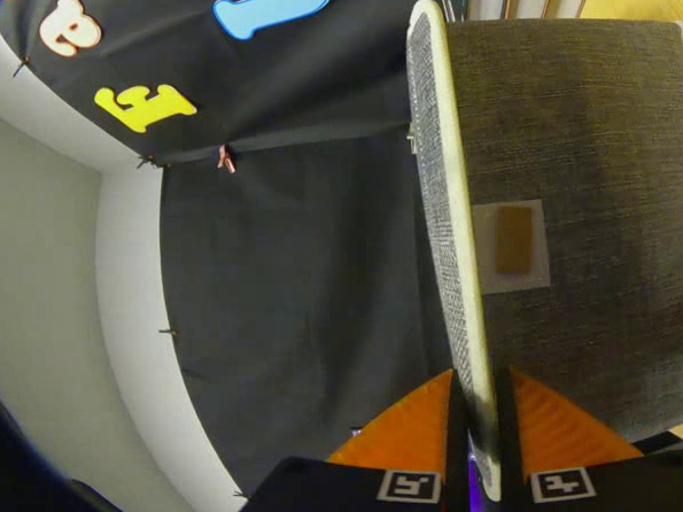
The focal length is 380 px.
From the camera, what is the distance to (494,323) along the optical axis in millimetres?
143

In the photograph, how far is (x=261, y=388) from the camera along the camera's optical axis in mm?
1226

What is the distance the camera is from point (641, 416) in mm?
127

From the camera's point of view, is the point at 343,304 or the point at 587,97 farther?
the point at 343,304

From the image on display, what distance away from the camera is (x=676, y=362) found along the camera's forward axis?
12.1 cm

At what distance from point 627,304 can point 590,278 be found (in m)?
0.024

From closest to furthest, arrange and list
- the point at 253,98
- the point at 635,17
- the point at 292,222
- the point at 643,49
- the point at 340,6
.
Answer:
the point at 643,49 < the point at 635,17 < the point at 340,6 < the point at 253,98 < the point at 292,222

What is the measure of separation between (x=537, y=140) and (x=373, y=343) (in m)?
1.036

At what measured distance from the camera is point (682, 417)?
120mm

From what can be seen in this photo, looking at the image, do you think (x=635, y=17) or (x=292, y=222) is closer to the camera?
(x=635, y=17)

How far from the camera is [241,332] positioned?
4.111ft

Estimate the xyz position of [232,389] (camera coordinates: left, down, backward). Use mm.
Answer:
(438, 544, -1263)

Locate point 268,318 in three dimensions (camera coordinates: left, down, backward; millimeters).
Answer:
(253, 233, -1223)

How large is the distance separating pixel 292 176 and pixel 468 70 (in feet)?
3.675

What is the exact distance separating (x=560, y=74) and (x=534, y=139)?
0.043 meters

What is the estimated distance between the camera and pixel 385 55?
81.5 cm

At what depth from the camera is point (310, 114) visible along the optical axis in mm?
1092

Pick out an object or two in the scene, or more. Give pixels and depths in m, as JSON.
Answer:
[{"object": "storage box", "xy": [603, 212], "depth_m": 0.129}]
